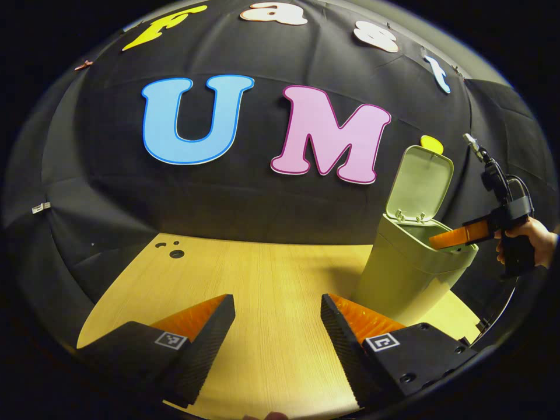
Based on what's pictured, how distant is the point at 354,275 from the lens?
58.0 centimetres

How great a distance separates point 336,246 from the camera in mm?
761

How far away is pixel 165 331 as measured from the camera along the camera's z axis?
0.234 feet

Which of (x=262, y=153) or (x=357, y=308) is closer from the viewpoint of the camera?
(x=357, y=308)

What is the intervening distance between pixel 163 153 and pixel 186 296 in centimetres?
47.5

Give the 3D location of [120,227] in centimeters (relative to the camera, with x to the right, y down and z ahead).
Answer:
(-64.7, 7.6, 55.1)

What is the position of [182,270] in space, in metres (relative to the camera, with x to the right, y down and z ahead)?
(-0.312, 0.219, 0.511)

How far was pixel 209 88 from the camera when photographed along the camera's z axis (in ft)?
1.297

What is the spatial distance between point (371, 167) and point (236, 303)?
62.4cm

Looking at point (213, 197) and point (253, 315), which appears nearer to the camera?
point (253, 315)

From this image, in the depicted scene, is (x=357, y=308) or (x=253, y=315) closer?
(x=357, y=308)

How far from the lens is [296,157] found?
52.9 cm

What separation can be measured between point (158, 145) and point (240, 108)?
0.273 metres

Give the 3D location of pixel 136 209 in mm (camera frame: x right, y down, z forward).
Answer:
(-542, -7, 553)

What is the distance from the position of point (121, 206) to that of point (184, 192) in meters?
0.295

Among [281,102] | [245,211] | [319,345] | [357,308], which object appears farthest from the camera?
[245,211]

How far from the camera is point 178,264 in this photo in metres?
0.535

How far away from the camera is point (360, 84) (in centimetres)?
43.3

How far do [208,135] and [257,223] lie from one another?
36.7 centimetres

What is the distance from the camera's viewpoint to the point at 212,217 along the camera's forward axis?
24.66 inches

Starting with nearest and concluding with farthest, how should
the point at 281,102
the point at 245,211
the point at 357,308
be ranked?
1. the point at 357,308
2. the point at 281,102
3. the point at 245,211

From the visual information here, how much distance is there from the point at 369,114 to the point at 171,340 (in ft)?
2.260

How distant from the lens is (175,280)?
1.516 feet
